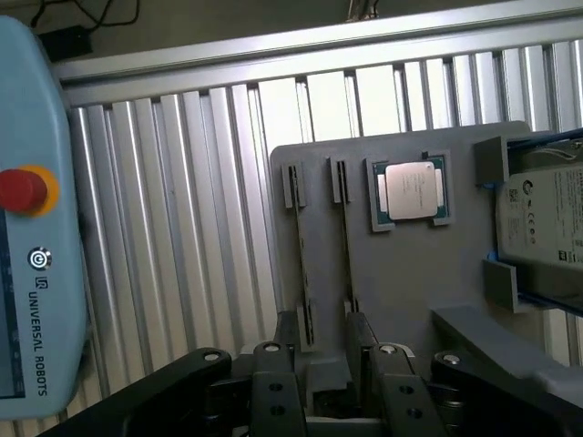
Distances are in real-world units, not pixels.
Euclidean distance the point at (496, 61) to the point at (351, 301) - 23.4 centimeters
lens-to-point at (291, 182) distance - 27.3 centimeters
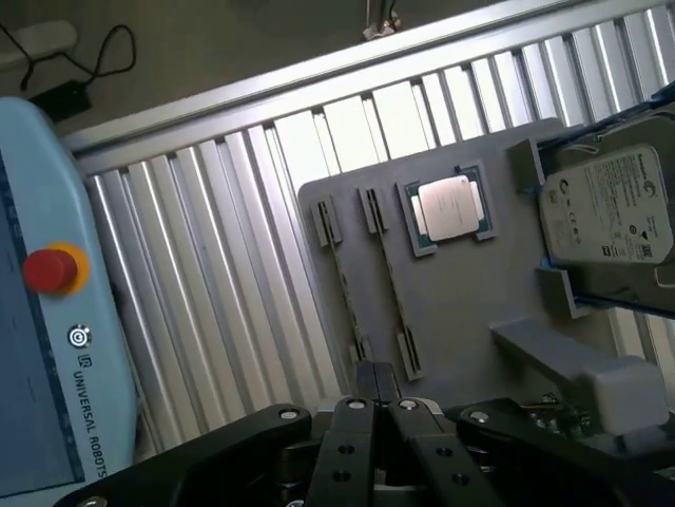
Euclidean distance the point at (149, 219) to the point at (625, 189) - 32.3 centimeters
lens-to-point at (127, 190) distance - 33.3 centimeters
